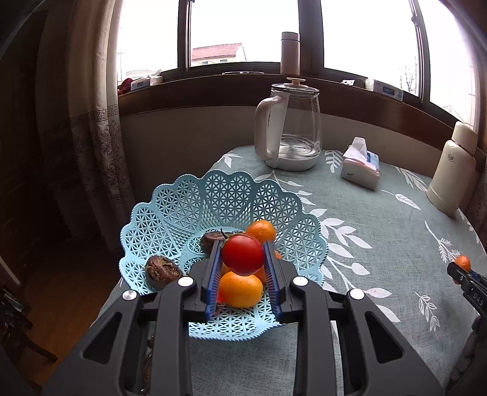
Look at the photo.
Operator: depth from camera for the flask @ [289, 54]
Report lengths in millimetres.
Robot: The depth is 452 millimetres.
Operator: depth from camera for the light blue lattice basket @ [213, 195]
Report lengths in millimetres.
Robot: The depth is 267 millimetres.
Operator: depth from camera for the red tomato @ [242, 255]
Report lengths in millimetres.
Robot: The depth is 106 millimetres.
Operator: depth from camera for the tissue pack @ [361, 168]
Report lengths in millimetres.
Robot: The depth is 349 millimetres.
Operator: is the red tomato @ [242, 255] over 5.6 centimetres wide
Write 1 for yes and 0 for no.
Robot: 0
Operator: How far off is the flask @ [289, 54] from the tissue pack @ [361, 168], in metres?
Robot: Best guess: 0.424 metres.
